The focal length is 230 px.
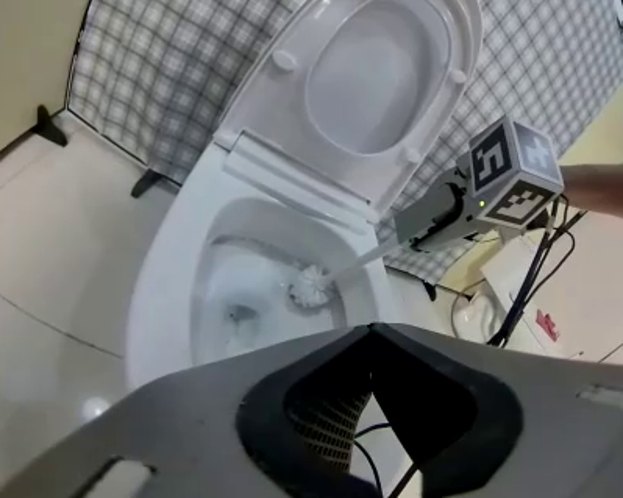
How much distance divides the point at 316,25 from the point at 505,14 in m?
0.670

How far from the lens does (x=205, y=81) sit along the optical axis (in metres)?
0.554

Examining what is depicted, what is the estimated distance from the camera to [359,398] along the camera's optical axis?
0.100 meters

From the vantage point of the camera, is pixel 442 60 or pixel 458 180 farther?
pixel 442 60

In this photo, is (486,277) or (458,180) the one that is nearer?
(458,180)

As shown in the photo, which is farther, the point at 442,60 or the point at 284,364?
the point at 442,60

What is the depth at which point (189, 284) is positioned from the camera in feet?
0.752

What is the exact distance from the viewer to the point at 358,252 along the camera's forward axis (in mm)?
436

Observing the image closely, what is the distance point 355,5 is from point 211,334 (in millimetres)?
587

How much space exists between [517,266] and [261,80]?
4.438ft

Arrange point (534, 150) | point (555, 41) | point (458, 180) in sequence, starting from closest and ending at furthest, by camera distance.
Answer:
point (534, 150) → point (458, 180) → point (555, 41)

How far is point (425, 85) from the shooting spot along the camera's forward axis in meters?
0.368

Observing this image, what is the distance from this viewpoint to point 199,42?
477mm

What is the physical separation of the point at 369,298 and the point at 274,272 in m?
0.212

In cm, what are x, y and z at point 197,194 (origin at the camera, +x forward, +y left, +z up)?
(30.2, 15.3, 6.7)

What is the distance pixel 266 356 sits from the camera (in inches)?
3.43

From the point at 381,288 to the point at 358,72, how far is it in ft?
1.338

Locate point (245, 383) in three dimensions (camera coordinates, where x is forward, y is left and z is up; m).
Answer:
(0.071, 0.021, -0.042)

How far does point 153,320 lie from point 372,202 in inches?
17.53

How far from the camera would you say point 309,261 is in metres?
0.494

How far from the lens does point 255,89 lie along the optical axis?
334mm

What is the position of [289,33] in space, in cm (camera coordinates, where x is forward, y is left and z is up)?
(27.3, 5.0, 32.4)

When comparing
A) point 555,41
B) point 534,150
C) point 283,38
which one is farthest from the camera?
point 555,41
